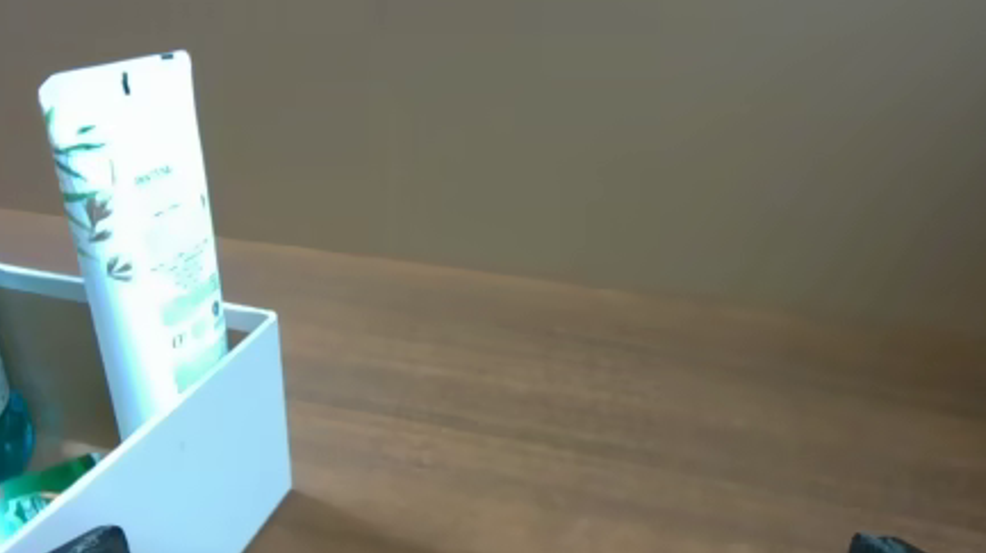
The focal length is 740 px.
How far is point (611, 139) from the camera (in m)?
0.571
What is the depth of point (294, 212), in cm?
65.2
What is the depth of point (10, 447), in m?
0.358
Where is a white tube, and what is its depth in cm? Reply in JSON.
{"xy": [117, 105], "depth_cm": 25.6}
